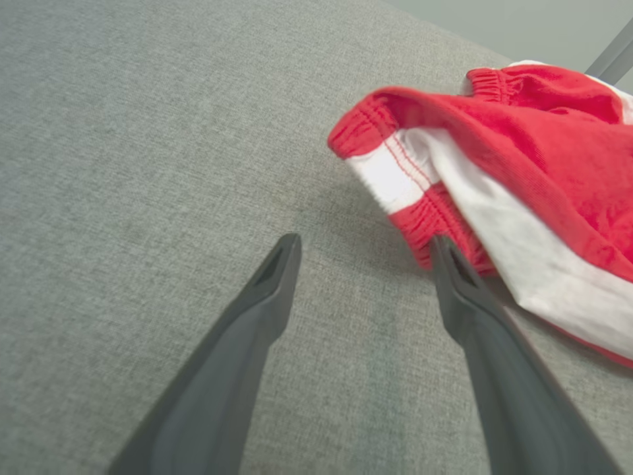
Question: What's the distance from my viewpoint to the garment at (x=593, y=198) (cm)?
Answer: 12.1 cm from the camera.

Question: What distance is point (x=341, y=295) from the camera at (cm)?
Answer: 12.6 cm from the camera.

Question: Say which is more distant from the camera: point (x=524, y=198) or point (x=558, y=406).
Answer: Point (x=524, y=198) lies farther out.

